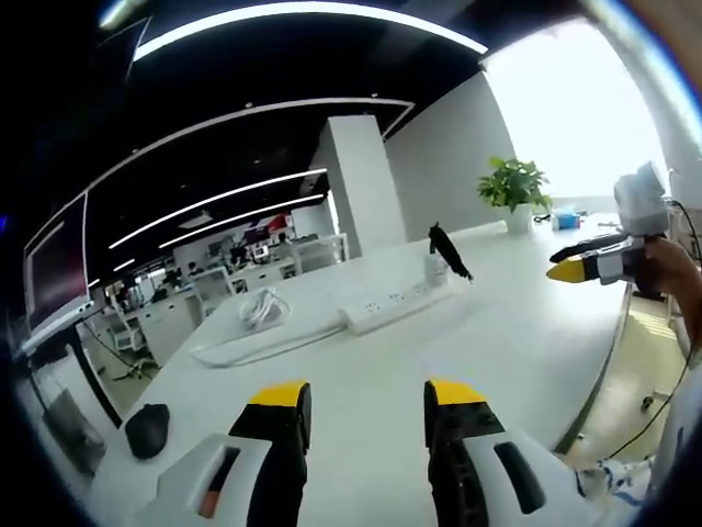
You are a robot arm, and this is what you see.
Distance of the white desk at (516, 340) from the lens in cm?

22 centimeters.

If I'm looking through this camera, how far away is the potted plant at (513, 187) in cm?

78 centimeters.

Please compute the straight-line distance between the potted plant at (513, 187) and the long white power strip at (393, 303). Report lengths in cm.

85 centimeters.

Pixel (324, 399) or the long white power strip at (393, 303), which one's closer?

Pixel (324, 399).

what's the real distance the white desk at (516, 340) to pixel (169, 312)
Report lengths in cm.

284 centimeters.

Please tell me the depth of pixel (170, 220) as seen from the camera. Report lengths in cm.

380 centimeters.

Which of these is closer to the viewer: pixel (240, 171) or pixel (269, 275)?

Pixel (269, 275).

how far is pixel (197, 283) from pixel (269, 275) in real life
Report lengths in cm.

82 centimeters.

